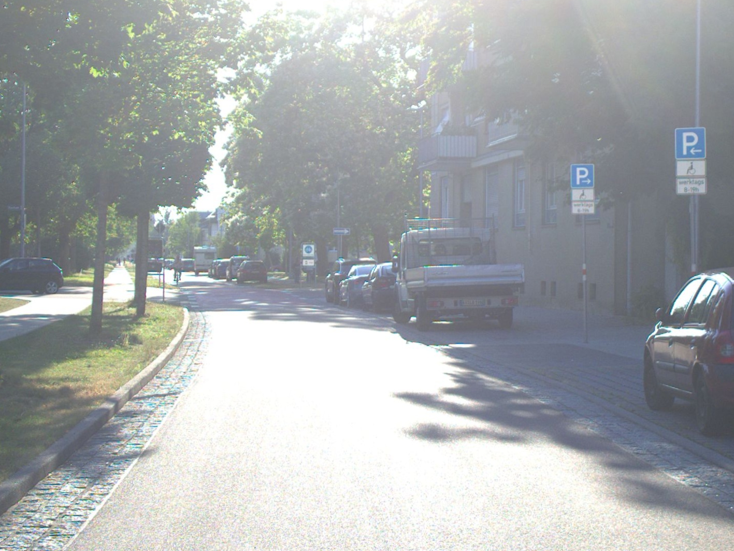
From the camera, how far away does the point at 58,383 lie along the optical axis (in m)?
20.7

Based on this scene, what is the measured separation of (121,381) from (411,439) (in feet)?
22.4

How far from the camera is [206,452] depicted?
48.1 ft

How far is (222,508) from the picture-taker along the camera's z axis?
457 inches

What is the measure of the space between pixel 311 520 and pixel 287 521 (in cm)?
16

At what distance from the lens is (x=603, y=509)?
11521mm

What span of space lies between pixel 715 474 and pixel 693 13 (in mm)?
23362

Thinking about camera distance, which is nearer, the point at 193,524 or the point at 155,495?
the point at 193,524

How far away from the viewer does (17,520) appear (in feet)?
35.5

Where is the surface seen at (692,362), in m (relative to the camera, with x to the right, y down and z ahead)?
(2.96, 0.78, 16.14)

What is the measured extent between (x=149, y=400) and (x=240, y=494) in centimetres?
681

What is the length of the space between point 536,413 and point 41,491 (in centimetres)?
722

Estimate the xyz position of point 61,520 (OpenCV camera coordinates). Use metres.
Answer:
(-1.94, 1.54, 11.27)

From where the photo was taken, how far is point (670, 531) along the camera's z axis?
10756 mm

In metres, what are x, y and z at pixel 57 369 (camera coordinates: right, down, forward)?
(-4.06, 1.23, 23.29)

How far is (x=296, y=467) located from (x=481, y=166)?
4970 centimetres

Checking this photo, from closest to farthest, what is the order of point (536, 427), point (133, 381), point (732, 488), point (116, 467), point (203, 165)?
point (732, 488) → point (116, 467) → point (536, 427) → point (133, 381) → point (203, 165)

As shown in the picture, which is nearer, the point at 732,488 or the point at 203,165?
the point at 732,488

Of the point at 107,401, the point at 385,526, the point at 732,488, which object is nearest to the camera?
the point at 385,526

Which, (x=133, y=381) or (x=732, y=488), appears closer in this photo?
(x=732, y=488)

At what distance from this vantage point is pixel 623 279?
43.9 metres

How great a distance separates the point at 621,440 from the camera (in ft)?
51.9

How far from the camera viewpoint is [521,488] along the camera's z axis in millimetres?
12616
